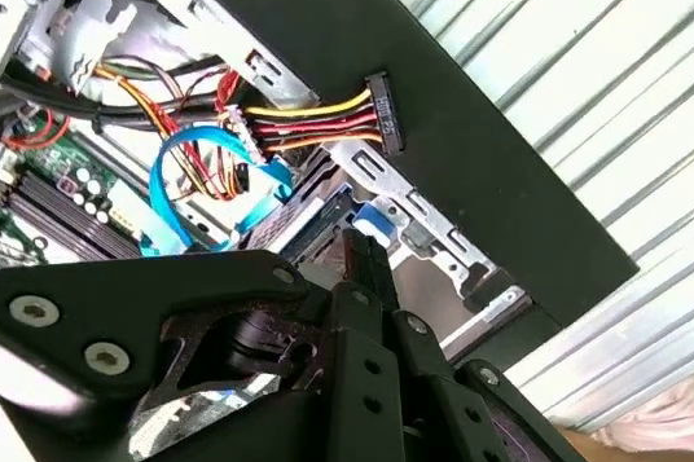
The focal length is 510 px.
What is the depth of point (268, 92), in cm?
16.7
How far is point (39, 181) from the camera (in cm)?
33.6
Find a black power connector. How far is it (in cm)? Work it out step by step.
Location: (380, 106)
Edges: (374, 74), (395, 154)
Apparent span = sqrt((395 - 374)**2 + (154 - 74)**2) = 83 px
Actual span ~ 2.4 cm
Depth = focal length * actual span / apparent span = 510 * 2.4 / 83 = 14.7 cm
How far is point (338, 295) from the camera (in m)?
0.121
